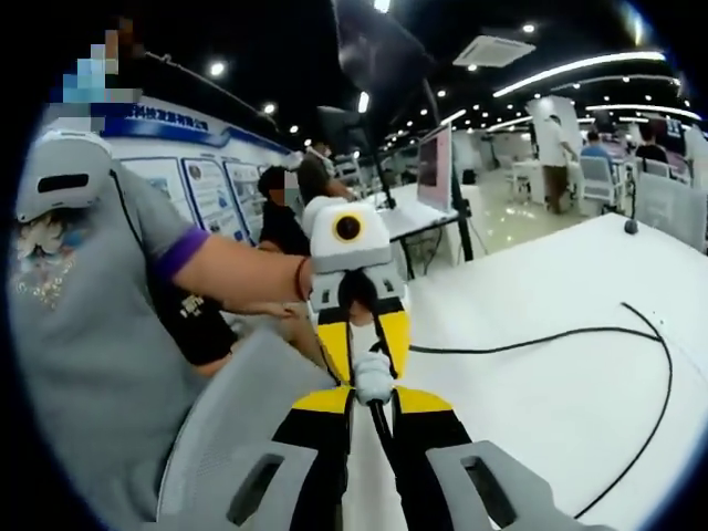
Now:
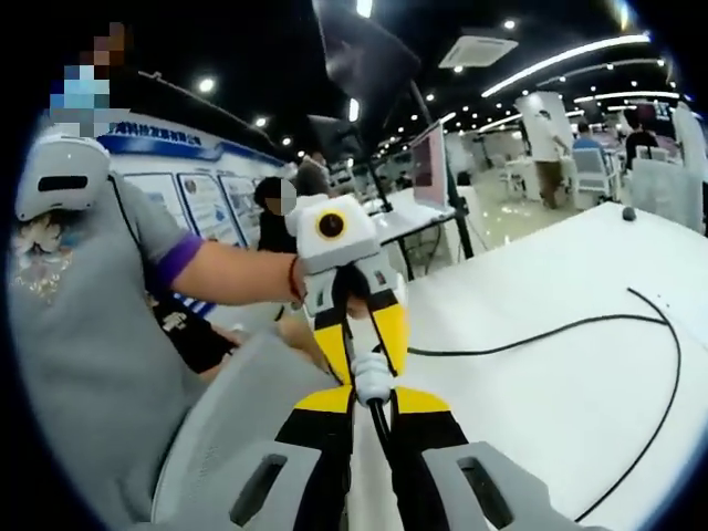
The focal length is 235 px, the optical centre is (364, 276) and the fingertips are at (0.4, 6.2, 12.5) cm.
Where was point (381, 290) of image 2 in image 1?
[388, 296]
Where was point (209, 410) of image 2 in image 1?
[211, 408]
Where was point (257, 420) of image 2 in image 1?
[255, 419]
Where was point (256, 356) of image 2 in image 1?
[256, 354]
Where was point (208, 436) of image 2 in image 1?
[209, 434]
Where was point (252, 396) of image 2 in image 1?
[252, 394]
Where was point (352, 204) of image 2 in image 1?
[369, 209]
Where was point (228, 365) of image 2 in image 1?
[229, 363]
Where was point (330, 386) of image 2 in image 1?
[328, 385]
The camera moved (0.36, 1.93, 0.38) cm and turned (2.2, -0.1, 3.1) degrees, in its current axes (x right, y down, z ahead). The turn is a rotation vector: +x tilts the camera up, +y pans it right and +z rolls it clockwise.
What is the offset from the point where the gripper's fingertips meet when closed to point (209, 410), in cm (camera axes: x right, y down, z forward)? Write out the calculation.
Match in image 1: (211, 408)
Lens distortion: too large to triangulate
Estimated depth: about 18.6 cm
Right of the camera: about -17.1 cm
Down from the camera: about 14.9 cm
From the fingertips = (right, down, depth) - fingertips = (-17.1, 14.9, 18.6) - (0.4, 6.2, 12.5) = (-17.5, 8.7, 6.1) cm
Would closing now pinch that exact spot? no
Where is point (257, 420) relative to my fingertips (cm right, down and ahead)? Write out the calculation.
Match in image 1: (255, 419)
Lens distortion: too large to triangulate
Estimated depth: about 21.8 cm
Right of the camera: about -12.6 cm
Down from the camera: about 17.1 cm
From the fingertips = (right, down, depth) - fingertips = (-12.6, 17.1, 21.8) - (0.4, 6.2, 12.5) = (-13.0, 10.9, 9.3) cm
Would closing now pinch that exact spot? no
